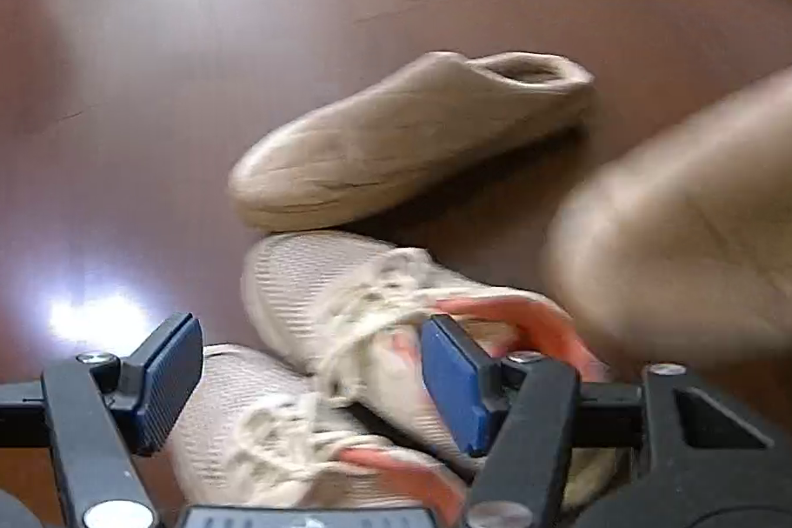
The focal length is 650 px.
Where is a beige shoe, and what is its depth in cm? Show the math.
Pixel: (356, 157)
Endpoints: (385, 79), (432, 184)
Span in pixels = √((432 − 385)² + (184 − 79)²) = 115 px
Actual span ≈ 8.0 cm
Distance = focal length × actual span / span in pixels = 650 × 8.0 / 115 = 45.2 cm
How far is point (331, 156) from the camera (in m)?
0.42
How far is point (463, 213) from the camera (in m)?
0.45
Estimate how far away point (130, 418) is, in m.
0.10
